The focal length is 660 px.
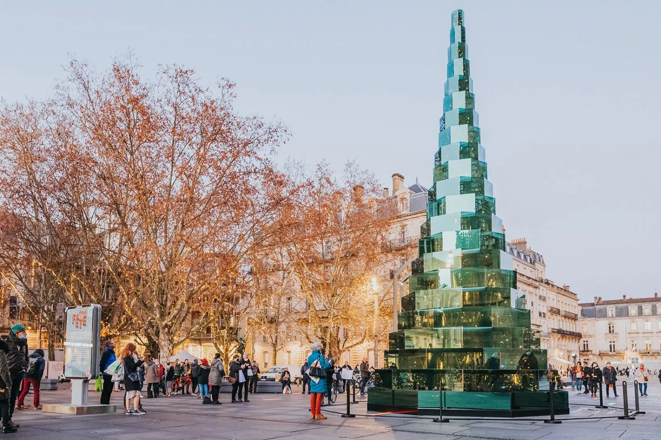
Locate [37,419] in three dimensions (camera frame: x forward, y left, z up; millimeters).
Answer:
(13469, 5955, -4059)

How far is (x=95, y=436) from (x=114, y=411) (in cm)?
537

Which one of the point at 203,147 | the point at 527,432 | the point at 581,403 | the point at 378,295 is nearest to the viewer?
the point at 527,432

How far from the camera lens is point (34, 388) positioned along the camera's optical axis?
16453mm

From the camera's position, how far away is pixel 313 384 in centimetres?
1406

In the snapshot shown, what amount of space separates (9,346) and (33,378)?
4.69m

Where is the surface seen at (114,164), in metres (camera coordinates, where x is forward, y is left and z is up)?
(26.42, 8.61, 2.20)

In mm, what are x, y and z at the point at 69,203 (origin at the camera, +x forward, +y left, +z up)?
(29156, 11477, 706)

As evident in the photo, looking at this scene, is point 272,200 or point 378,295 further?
point 378,295

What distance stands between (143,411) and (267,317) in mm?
43222

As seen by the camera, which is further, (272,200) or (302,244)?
(302,244)

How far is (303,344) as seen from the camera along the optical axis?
2067 inches

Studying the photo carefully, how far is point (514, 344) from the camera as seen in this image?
16.5 meters

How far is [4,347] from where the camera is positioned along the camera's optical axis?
10.6 metres

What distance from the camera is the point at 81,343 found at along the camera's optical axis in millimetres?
15031

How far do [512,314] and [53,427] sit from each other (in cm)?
1079

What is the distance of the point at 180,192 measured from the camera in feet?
85.8

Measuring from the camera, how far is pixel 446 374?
1574 centimetres

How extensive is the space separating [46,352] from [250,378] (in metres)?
13.6

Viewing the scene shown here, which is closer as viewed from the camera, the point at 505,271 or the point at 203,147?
the point at 505,271

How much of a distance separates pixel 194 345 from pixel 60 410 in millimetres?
52231

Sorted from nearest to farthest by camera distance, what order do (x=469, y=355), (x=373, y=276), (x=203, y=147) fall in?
(x=469, y=355) → (x=203, y=147) → (x=373, y=276)

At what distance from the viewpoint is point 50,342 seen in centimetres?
3850
